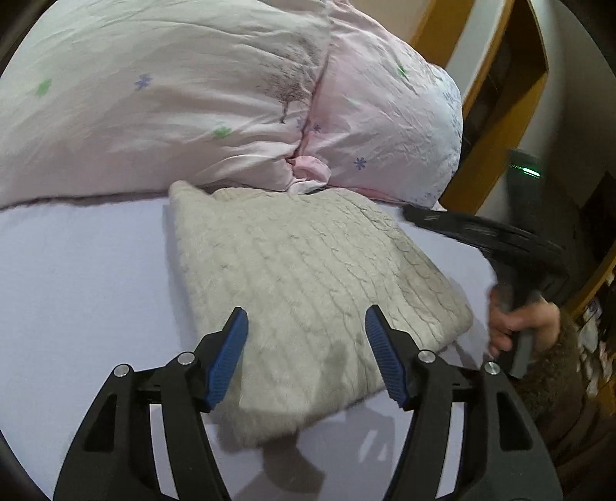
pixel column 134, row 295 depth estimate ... 13.6 cm
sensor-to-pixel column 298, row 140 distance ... 33.5 cm
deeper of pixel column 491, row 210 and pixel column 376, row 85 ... Pixel column 491, row 210
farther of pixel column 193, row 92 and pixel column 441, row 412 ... Pixel column 193, row 92
